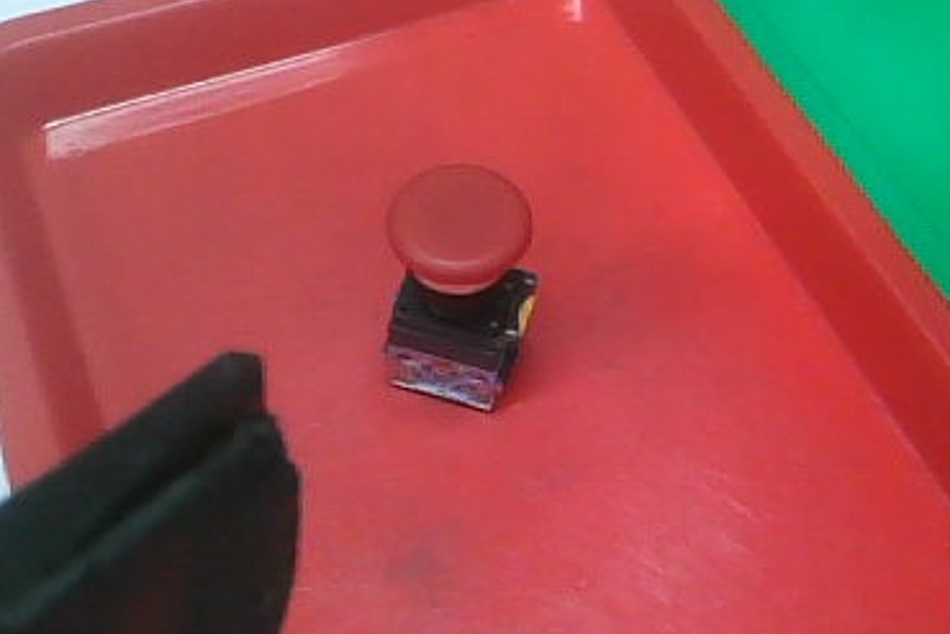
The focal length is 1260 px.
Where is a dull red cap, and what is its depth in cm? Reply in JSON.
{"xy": [458, 224], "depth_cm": 33.0}
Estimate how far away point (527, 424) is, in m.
0.38
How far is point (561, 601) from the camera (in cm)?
34.4
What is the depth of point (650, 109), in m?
0.46
